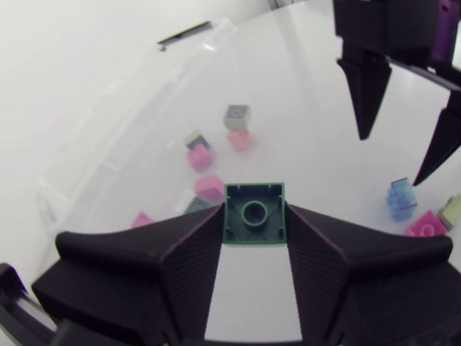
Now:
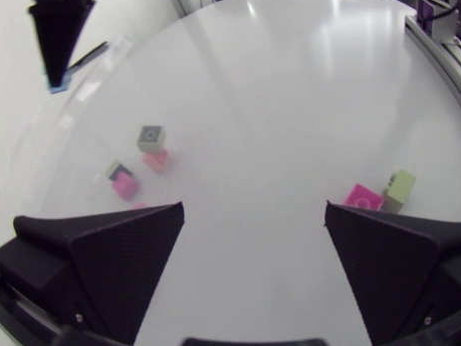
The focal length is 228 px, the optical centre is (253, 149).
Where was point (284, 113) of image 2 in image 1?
hidden
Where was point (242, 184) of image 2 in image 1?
[314, 176]
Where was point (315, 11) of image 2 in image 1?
hidden
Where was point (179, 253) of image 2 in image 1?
hidden
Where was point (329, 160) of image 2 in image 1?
[398, 171]
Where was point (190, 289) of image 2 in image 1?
[241, 261]
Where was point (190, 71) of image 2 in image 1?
[279, 63]
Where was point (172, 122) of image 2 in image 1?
[258, 105]
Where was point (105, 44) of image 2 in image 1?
[209, 24]
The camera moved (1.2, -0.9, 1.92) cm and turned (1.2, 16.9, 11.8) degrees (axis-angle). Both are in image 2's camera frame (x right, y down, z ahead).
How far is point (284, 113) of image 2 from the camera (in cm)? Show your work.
In image 1: hidden, so can't triangulate
Depth by eye ~ 30.2 cm
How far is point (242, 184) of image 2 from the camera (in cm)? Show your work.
In image 1: (314, 176)
Lens distortion: small
Corrected for the turn = (314, 176) rotated by (-1.2, -16.9, -11.8) degrees = (250, 174)
Parallax in y = 174 - 184 = -10 px
Pixels from centre = 174 - 149 = 25 px
Depth = (focal length * move down - pixels from centre * move ahead) / parallax = (228 * (-0.9) - 25 * 1.92) / (-10) = (-205.2 - 48) / (-10) = -253.2 / (-10) = 25.3 cm
